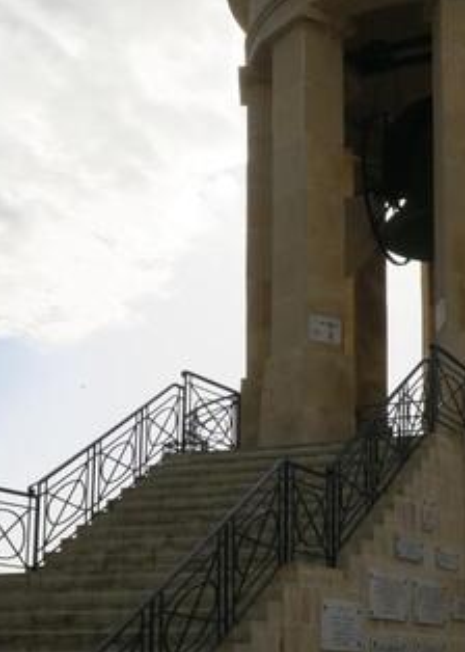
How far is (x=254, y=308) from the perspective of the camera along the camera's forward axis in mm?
21193

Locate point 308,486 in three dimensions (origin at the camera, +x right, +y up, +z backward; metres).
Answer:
(0.73, -1.55, -11.74)

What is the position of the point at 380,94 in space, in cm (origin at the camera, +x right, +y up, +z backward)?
(278, 429, -2338)

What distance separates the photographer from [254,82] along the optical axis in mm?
22194

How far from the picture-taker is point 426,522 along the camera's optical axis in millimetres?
13368

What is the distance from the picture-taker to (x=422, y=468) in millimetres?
13493

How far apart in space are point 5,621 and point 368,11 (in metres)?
12.8

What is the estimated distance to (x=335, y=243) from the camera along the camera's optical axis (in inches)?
775

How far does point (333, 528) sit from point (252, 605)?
184 centimetres

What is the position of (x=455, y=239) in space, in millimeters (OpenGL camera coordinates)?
(3284, 1260, -18156)

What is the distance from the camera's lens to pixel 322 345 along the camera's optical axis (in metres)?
19.0

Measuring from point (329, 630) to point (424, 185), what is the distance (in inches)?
480

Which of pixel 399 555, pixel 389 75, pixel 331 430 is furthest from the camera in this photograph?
pixel 389 75

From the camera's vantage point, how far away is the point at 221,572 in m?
10.2

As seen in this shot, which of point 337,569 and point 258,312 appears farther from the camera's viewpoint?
point 258,312

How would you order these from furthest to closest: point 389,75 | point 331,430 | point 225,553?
point 389,75 → point 331,430 → point 225,553

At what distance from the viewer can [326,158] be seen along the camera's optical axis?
19960 millimetres

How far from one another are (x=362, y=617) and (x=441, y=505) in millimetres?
2785

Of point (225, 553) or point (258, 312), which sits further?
point (258, 312)

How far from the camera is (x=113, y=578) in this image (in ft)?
39.8

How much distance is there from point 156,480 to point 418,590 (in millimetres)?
4187

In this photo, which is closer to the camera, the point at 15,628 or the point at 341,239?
the point at 15,628

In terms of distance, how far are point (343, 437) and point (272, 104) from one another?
5866 mm
